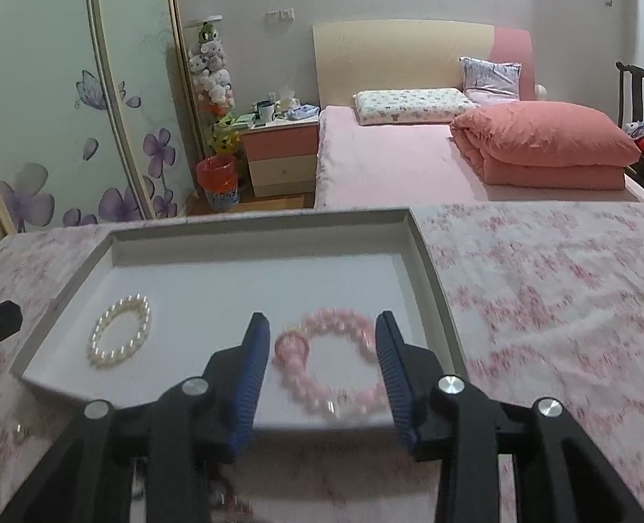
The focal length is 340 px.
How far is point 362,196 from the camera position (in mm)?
1055

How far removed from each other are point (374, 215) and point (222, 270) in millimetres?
152

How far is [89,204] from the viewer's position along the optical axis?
1151 millimetres

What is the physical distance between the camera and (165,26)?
1.55 metres

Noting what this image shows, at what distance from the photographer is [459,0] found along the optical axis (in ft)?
5.05

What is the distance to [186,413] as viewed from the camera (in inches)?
2.71

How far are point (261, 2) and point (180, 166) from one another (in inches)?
45.82

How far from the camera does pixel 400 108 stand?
157.6 centimetres

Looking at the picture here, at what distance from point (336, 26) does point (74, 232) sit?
1.91 m

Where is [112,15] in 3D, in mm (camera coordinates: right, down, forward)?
(-996, -1132, 1047)

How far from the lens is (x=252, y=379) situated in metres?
0.09

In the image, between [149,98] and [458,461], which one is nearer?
[458,461]

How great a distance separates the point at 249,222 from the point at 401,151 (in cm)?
114.6

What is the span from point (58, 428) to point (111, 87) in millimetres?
1538

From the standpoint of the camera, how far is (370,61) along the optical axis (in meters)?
1.78

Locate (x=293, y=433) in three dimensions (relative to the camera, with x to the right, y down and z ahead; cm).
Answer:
(-1.4, 8.5, 15.3)

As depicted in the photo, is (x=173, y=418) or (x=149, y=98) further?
(x=149, y=98)

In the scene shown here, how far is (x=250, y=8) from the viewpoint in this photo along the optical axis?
1.65 metres

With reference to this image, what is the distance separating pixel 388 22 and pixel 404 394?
7.112 ft

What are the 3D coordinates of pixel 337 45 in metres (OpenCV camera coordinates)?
(0.095, -1.290, 1.742)

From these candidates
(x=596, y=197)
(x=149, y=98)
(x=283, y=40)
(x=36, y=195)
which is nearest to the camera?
(x=36, y=195)

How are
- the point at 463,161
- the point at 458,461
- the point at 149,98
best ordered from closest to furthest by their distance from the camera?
the point at 458,461 → the point at 463,161 → the point at 149,98

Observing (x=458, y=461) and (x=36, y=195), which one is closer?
(x=458, y=461)
